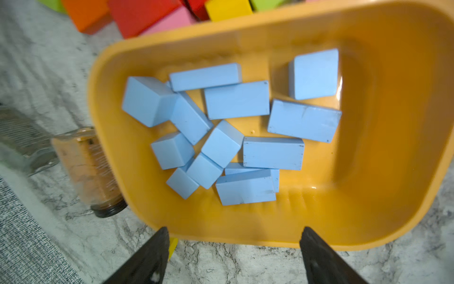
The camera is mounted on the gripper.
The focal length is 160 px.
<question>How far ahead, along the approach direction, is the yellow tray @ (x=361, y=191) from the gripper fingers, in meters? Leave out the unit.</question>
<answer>0.057</answer>
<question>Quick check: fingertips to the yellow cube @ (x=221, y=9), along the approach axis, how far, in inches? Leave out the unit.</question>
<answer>3.2</answer>
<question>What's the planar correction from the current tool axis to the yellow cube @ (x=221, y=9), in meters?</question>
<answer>left by 0.008, up by 0.118</answer>
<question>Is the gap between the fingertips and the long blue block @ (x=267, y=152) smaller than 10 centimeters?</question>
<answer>yep</answer>
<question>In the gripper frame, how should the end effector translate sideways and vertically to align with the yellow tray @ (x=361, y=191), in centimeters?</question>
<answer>right by 12.7, down by 2.1</answer>
